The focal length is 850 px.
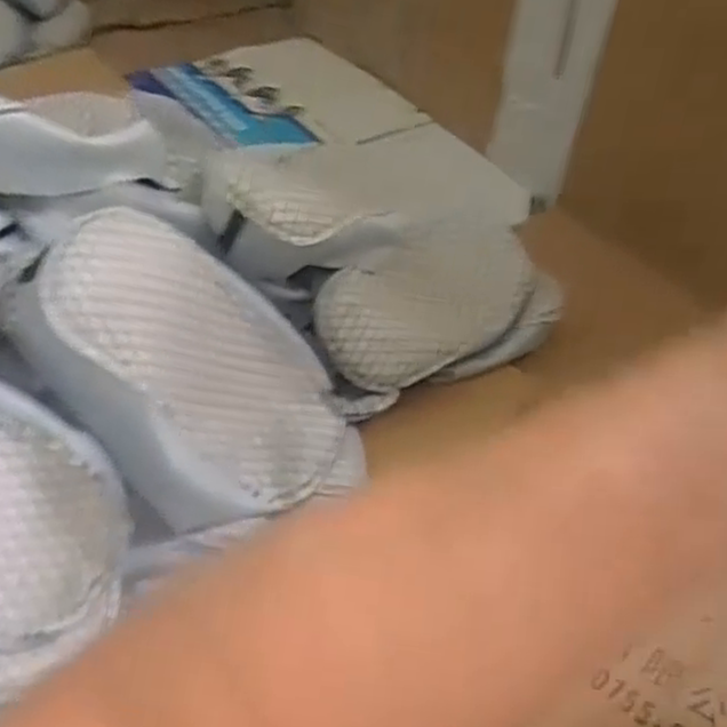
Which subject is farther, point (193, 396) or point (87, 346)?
point (193, 396)

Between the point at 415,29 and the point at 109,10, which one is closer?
the point at 415,29

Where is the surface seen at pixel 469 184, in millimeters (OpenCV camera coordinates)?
(166, -280, 1325)

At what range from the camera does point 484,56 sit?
53.27 inches

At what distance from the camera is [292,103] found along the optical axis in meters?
1.472

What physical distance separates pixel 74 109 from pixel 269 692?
0.748m

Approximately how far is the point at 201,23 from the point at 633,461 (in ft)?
5.535

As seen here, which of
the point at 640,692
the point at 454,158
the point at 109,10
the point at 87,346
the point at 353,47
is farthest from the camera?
the point at 109,10

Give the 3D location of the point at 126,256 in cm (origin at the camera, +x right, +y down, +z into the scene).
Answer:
(-20.1, -9.1, 72.7)

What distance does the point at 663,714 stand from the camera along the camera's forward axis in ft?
2.007

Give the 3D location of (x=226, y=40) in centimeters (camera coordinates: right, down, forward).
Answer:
(-26.4, -62.4, 165.0)

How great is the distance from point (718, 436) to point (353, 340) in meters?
0.668

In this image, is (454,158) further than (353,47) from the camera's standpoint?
No

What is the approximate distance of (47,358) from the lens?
741 millimetres

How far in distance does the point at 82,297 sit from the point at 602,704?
512 mm

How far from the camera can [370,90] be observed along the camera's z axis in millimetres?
1471

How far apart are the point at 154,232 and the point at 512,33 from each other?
0.751 m

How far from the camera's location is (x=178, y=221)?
2.643 feet

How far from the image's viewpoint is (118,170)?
32.15 inches

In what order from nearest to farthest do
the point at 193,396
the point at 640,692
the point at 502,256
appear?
the point at 640,692, the point at 193,396, the point at 502,256

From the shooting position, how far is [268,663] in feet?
0.639

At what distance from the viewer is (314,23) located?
5.206 ft

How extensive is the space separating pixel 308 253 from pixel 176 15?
1082 mm
